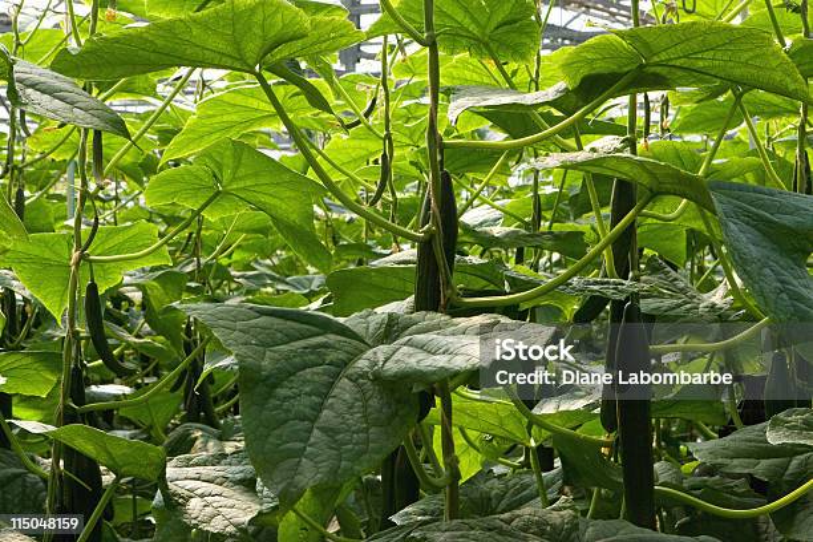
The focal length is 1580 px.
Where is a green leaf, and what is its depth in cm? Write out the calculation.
Position in the image: (687, 59)
Endpoints: (567, 56), (791, 61)
Apparent size = sqrt((791 - 567)**2 + (61 - 56)**2) = 224 px
Physical size ~ 26.1 cm
Distance from the camera = focal length * physical size / apparent size = 1580 * 26.1 / 224 = 184.1 cm
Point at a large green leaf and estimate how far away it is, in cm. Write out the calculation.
Position in the image: (339, 384)
Endpoints: (241, 408), (551, 328)
Apparent size = sqrt((551 - 241)**2 + (408 - 328)**2) = 320 px
Physical size ~ 31.9 cm
Distance from the camera = focal length * physical size / apparent size = 1580 * 31.9 / 320 = 157.5 cm
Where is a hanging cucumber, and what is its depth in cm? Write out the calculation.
Position in the image: (617, 304)
Endpoints: (609, 432), (625, 182)
Apparent size = sqrt((625 - 609)**2 + (432 - 182)**2) = 251 px
Physical size ~ 30.0 cm
Distance from the camera = focal length * physical size / apparent size = 1580 * 30.0 / 251 = 188.8 cm
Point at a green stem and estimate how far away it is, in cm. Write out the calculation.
Position in the image: (558, 278)
Endpoints: (460, 306), (648, 201)
Apparent size = sqrt((648 - 460)**2 + (306 - 201)**2) = 215 px
Physical size ~ 24.6 cm
Distance from the camera = focal length * physical size / apparent size = 1580 * 24.6 / 215 = 180.8 cm
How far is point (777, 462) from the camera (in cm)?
200.4
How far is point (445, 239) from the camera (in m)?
1.751
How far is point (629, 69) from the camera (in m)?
1.922
